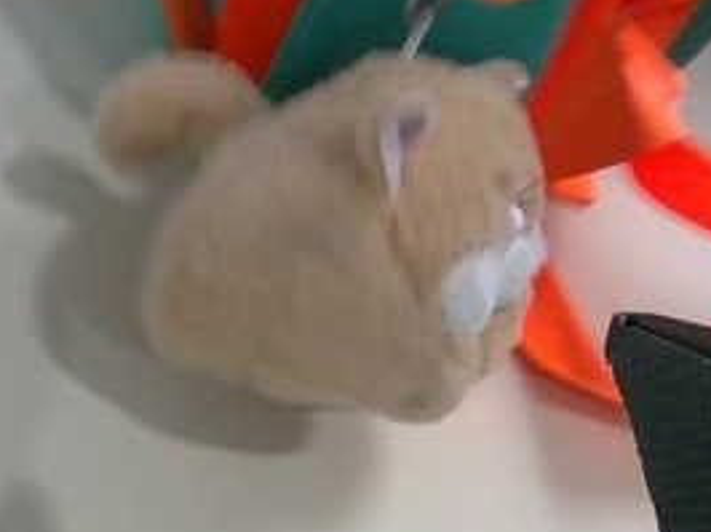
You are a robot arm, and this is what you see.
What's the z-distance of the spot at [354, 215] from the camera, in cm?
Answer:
17.3
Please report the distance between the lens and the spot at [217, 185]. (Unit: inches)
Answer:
7.2
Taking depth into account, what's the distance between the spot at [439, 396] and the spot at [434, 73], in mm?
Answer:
57
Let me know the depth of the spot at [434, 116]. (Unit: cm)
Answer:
18.0
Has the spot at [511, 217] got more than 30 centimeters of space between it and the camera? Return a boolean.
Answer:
False
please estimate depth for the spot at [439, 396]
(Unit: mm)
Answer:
184
